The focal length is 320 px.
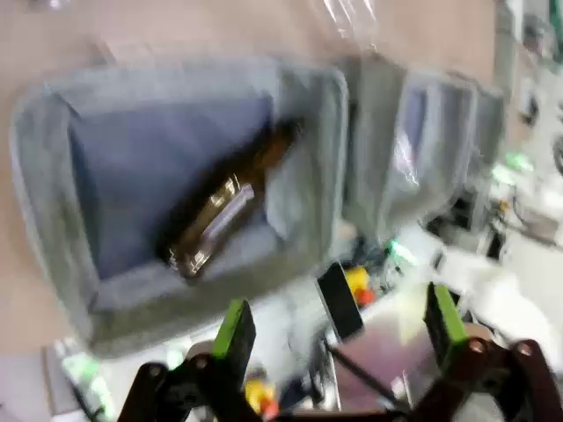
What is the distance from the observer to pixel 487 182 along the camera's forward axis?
61.69 inches

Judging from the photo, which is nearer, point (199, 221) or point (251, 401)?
point (199, 221)

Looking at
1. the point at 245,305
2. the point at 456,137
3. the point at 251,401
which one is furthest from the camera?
the point at 251,401

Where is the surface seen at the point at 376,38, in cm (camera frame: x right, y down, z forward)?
(13.9, -26.2, 40.6)

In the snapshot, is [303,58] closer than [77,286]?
No

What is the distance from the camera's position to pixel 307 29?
1.086 ft

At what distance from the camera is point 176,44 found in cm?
25.0

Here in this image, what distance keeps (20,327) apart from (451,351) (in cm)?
36.5

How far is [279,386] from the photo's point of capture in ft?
2.699

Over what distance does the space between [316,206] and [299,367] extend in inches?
25.53

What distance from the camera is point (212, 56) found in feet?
0.909

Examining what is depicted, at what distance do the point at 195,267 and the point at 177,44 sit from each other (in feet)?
0.687

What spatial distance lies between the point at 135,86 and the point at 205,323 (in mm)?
220

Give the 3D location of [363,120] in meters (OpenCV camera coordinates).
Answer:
(0.095, -0.110, 0.349)

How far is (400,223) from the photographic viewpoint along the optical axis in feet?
1.491

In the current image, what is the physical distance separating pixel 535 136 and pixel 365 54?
2.811 metres

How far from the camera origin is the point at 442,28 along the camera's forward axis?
515 millimetres

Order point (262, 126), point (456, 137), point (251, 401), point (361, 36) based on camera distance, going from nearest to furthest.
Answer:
point (262, 126) → point (361, 36) → point (456, 137) → point (251, 401)

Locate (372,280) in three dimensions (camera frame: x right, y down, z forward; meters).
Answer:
(0.262, 0.185, 0.881)

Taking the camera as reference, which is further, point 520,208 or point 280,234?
point 520,208

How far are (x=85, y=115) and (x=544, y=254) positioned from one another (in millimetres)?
3488

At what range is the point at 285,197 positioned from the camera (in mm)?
383

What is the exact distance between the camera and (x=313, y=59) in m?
0.353
